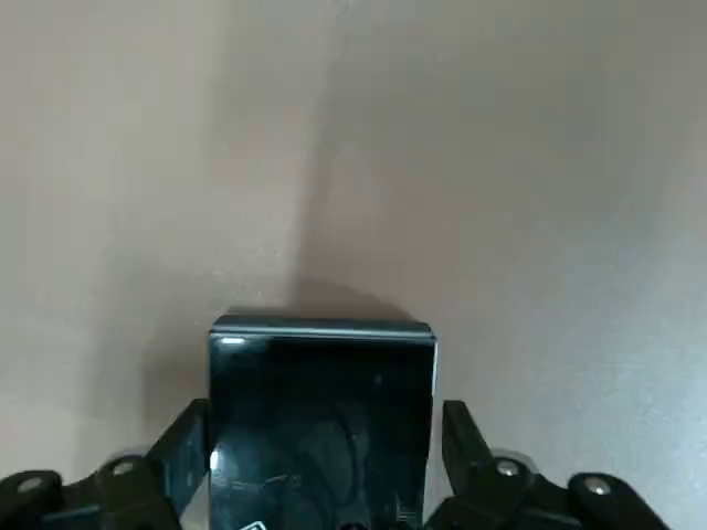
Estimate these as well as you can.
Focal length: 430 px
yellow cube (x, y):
not visible
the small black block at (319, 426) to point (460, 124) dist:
4.3 inches
